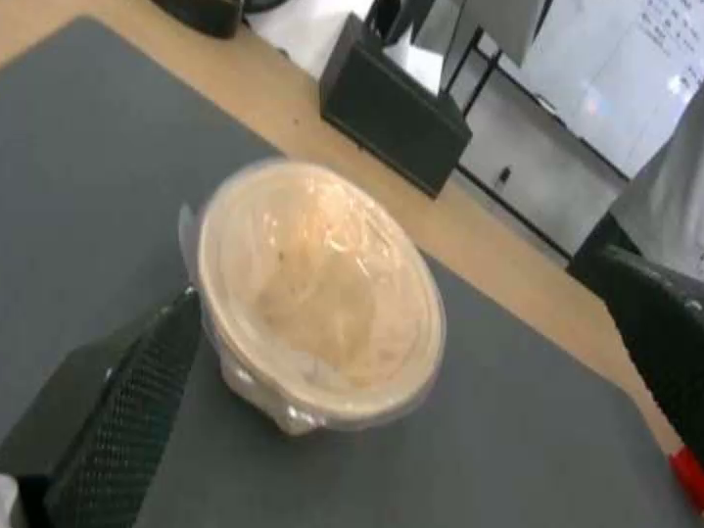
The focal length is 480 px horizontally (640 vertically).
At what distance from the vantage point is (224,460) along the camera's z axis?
271 mm

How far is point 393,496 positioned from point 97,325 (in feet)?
0.67

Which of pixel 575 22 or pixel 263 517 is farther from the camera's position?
pixel 575 22

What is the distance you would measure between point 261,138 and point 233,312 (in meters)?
0.30

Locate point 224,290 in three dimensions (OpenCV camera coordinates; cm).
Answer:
(-6.5, 1.0, 24.6)

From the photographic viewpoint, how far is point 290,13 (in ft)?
2.34

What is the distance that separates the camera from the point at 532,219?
119.43 inches

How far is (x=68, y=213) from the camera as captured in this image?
0.31 m

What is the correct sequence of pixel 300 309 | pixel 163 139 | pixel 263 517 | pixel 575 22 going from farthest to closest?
pixel 575 22
pixel 163 139
pixel 300 309
pixel 263 517

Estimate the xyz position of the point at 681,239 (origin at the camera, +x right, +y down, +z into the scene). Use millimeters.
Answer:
(725, -40, 1029)

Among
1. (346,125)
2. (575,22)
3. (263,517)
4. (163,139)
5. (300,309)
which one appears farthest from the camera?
(575,22)

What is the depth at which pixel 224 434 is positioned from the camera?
0.922ft

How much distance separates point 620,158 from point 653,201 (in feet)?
6.12

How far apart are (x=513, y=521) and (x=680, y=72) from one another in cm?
281.3

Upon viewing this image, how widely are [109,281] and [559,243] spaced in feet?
10.39

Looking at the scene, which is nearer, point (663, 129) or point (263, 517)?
point (263, 517)

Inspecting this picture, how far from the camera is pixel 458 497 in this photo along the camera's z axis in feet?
1.18

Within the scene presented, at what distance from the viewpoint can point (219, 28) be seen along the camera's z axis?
61.1cm

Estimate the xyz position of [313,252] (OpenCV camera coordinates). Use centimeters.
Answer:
(-2.9, -0.7, 36.7)

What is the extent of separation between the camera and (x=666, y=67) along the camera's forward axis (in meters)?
2.47

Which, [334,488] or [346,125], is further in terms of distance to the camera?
[346,125]

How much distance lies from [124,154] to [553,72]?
260.4 centimetres

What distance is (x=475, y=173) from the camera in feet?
9.62
